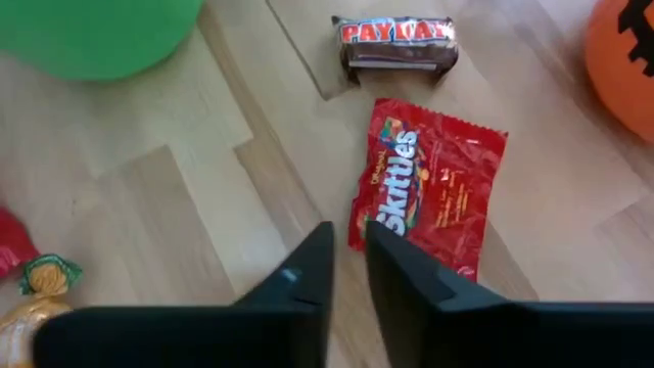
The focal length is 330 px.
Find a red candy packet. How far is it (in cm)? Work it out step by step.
Location: (429, 189)
Endpoints: (362, 173), (487, 201)
Apparent span = √((487 − 362)² + (201 − 173)²) = 128 px
Real span ≈ 6.2 cm
Distance from the camera = focal length × real span / apparent span = 330 × 6.2 / 128 = 16.0 cm
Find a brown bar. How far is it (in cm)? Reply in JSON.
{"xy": [398, 46], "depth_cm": 17.0}
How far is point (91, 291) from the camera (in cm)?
16.3
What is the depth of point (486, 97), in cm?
18.6
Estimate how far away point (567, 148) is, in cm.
17.9
